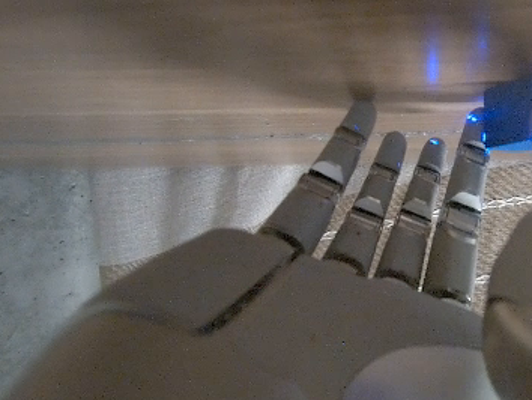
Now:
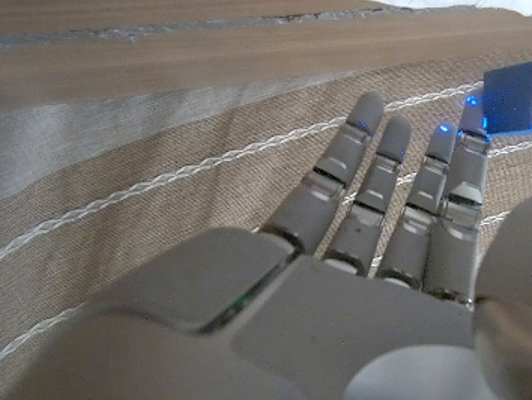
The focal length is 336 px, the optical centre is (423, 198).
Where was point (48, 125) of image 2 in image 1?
[286, 178]
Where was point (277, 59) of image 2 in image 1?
hidden
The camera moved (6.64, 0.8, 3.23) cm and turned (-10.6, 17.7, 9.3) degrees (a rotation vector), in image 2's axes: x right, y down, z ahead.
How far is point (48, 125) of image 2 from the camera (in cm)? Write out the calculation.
Same point in image 1: (286, 178)
Lens distortion: small, but non-square pixels can throw off triangulation
Depth ≈ 39.5 cm
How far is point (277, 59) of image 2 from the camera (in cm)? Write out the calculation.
Same point in image 1: hidden, so can't triangulate
Depth ≈ 33.4 cm
